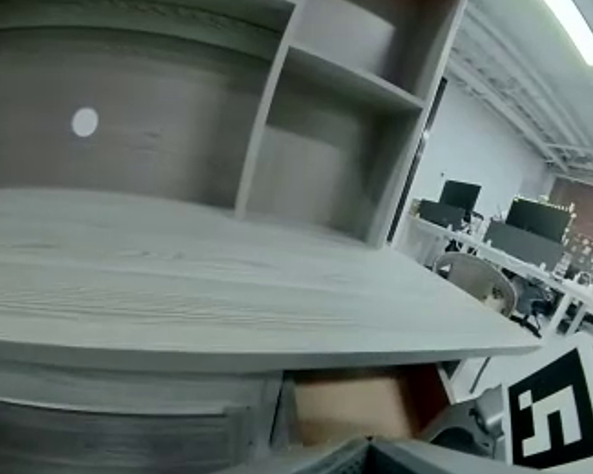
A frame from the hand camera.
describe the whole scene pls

A pale wood-grain desk with an empty hutch fills most of the view, and a drawer below the top is pulled open. Part of the gripper shows at the bottom, with a black and white square marker at the lower right. Behind on the right is an office with white desks, monitors, chairs and a bright ceiling light.

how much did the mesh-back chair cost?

Can't tell the price from a photo.

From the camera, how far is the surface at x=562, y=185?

The camera sees the surface at x=562, y=185 at a depth of 338 centimetres.

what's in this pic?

A light wood-grain desk with built-in shelves and an open drawer underneath, seen from a wrist or gripper camera in an office.

